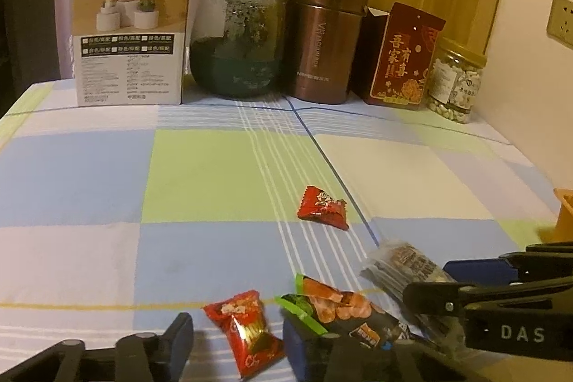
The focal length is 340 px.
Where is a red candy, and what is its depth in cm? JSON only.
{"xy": [246, 335], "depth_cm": 16.1}
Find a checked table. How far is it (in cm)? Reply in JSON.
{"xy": [67, 187], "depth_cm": 25.3}
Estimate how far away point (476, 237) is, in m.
0.26
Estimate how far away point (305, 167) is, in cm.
31.3
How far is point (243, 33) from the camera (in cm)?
35.5
